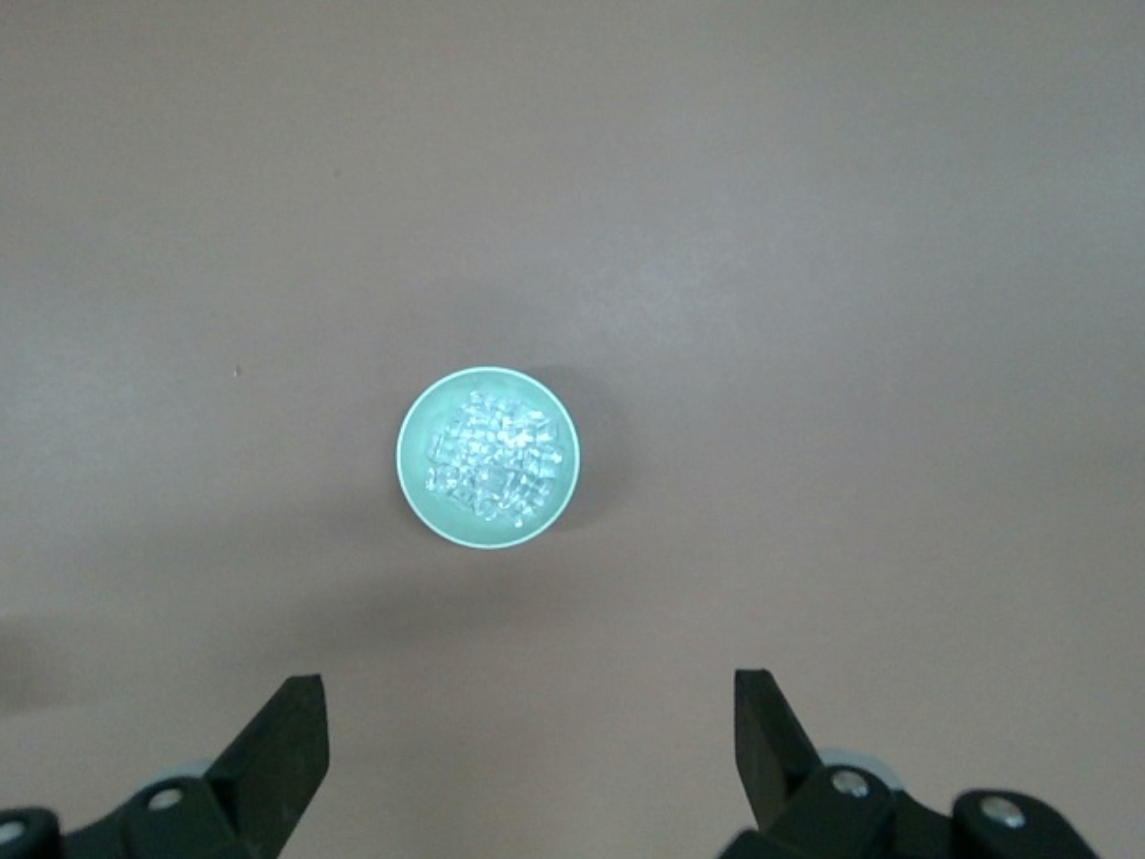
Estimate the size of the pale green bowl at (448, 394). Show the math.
Actual span ≈ 13.5 cm
Edge pixels: (488, 367), (488, 548)
Span in the image = 548 − 367 = 181 px
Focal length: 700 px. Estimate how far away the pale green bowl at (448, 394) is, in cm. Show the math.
Depth = focal length × actual span ÷ span in the image = 700 × 13.5 ÷ 181 = 52.2 cm
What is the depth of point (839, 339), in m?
0.558
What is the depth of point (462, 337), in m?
0.553
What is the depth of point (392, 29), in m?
0.532
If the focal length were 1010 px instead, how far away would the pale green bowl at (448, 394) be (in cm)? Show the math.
Depth = focal length × actual span ÷ span in the image = 1010 × 13.5 ÷ 181 = 75.3 cm
